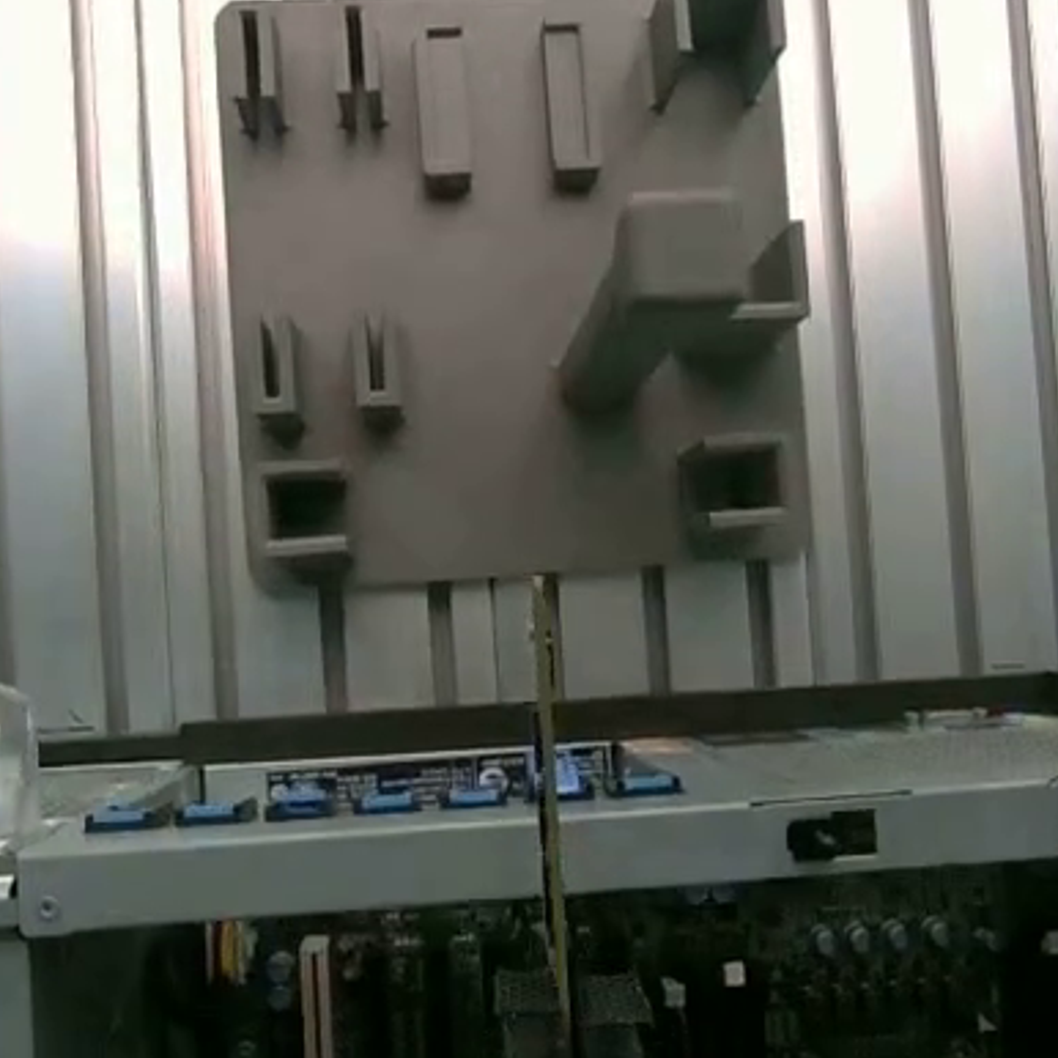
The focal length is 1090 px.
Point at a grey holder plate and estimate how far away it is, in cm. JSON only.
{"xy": [437, 154], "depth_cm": 38.6}
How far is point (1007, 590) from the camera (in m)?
0.410
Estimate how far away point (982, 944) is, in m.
0.385
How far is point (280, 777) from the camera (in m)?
0.371
